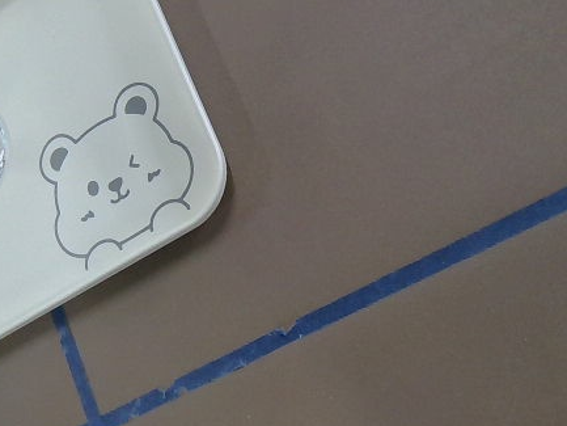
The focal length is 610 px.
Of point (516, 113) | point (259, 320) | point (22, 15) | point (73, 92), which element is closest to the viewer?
point (516, 113)

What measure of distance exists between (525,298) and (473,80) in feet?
0.356

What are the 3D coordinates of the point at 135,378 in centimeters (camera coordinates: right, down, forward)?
(-8.6, 9.5, 34.4)

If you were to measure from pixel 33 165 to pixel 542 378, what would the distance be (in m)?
0.322

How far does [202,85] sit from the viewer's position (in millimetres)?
358

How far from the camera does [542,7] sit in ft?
0.974

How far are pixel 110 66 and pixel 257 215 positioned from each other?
140 millimetres

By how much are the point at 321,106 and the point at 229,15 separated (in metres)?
0.083

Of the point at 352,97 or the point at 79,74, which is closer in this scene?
the point at 352,97

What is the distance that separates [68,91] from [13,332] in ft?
0.518

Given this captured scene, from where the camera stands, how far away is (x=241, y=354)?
32.3 cm

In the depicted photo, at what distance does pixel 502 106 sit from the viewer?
0.296 metres

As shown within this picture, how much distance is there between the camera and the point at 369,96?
0.321m

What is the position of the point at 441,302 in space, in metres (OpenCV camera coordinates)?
(0.076, 0.043, 0.291)

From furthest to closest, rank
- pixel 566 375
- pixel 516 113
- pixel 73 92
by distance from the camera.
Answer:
pixel 73 92 → pixel 516 113 → pixel 566 375

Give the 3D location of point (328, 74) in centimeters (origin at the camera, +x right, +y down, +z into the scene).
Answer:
(2.4, -7.4, 33.1)

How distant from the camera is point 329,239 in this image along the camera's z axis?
1.038ft

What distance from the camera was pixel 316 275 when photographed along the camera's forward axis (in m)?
0.315

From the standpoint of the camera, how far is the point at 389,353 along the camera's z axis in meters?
0.296

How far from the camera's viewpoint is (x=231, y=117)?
348 millimetres

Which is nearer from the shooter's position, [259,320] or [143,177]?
[259,320]

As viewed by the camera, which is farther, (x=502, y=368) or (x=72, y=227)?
(x=72, y=227)
